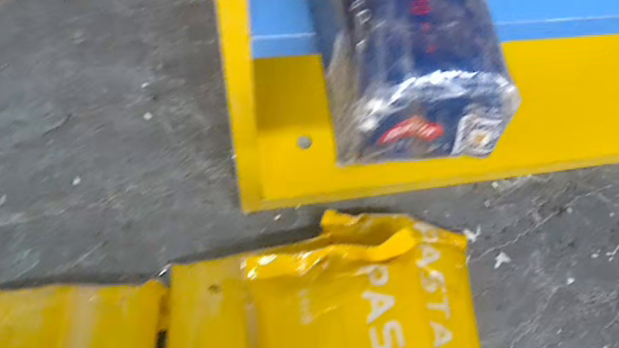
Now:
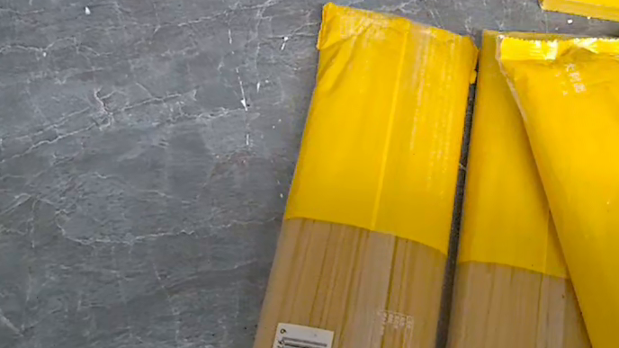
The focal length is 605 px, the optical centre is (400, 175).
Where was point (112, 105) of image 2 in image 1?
out of view
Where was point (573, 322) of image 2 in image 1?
out of view
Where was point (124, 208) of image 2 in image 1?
out of view
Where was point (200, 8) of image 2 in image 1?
out of view
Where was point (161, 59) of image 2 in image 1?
out of view
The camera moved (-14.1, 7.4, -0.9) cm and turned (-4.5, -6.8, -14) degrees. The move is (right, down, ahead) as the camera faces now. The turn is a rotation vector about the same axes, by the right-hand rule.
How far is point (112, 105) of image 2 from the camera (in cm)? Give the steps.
In image 1: out of view, so can't triangulate
Estimated depth ≈ 31.4 cm
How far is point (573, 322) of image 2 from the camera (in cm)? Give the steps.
In image 1: out of view, so can't triangulate
Estimated depth ≈ 28.4 cm
